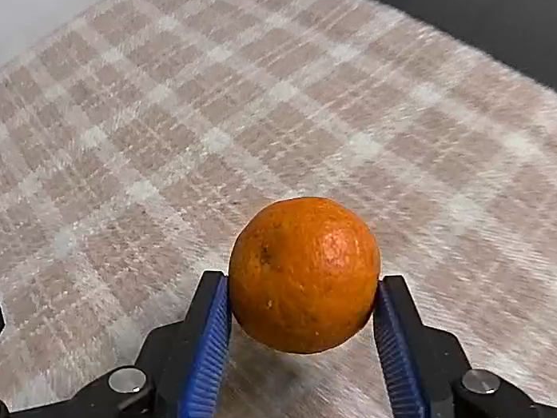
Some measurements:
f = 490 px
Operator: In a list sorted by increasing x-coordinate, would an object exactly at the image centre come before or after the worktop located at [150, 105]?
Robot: after
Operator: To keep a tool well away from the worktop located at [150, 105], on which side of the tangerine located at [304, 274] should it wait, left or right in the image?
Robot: right
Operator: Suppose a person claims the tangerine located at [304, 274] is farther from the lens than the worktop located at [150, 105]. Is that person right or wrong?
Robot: wrong
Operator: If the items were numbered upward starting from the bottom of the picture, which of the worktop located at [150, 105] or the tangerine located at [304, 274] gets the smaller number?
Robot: the tangerine
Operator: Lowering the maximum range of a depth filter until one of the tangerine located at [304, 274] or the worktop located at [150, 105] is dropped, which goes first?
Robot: the worktop
